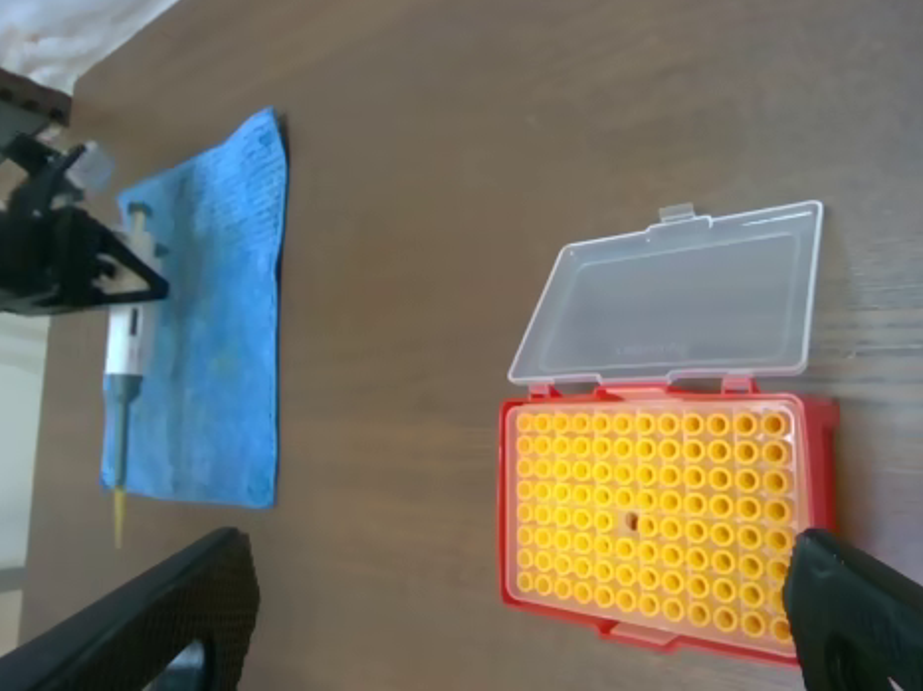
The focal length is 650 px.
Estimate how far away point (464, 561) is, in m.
0.355
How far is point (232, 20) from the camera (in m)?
0.574
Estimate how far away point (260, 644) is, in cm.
46.4
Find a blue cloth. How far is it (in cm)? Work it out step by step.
Position in the image: (203, 410)
Edge pixels: (192, 500), (204, 153)
Apparent size = √((204 - 192)² + (500 - 153)²) = 347 px
Real size ≈ 30.1 cm
Depth = focal length · real size / apparent size = 650 · 30.1 / 347 = 56.4 cm
